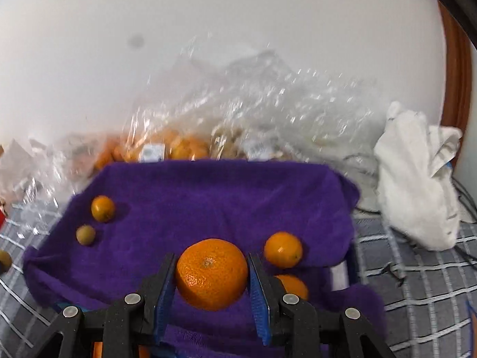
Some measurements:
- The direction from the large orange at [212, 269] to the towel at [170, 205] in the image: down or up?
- up
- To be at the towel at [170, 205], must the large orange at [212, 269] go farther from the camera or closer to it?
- farther
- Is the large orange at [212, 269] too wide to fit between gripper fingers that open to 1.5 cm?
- yep
